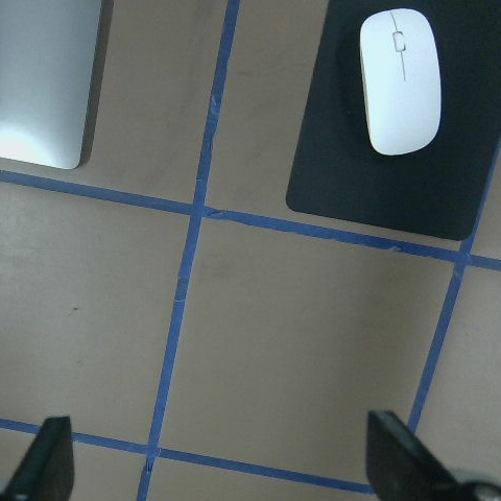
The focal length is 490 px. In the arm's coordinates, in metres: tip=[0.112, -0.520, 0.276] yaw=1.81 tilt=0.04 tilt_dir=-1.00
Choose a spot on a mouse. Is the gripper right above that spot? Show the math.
Mouse: pixel (398, 44)
Where the gripper would land: (206, 276)
Offset right in the picture ≈ 0.150 m
Offset up in the picture ≈ 0.186 m
Picture right, in the arm's axes = (cos(yaw), sin(yaw)) = (cos(1.81), sin(1.81)) = (-0.237, 0.972)
Picture up, in the arm's axes = (-sin(yaw), cos(yaw)) = (-0.972, -0.237)
Move = offset right * picture right + offset up * picture up = 0.150 * (-0.237, 0.972) + 0.186 * (-0.972, -0.237) = (-0.216, 0.102) m
New position = tip + move = (0.112, -0.520) + (-0.216, 0.102) = (-0.104, -0.418) m
Length of the move = sqrt((-0.216)^2 + 0.102^2) = 0.239 m
Lined up (within 0.02 m)? 0.239 >= 0.02, so no
